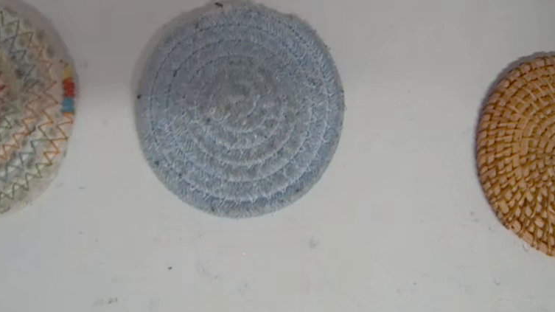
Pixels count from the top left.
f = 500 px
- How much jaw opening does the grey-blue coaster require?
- About 108 mm
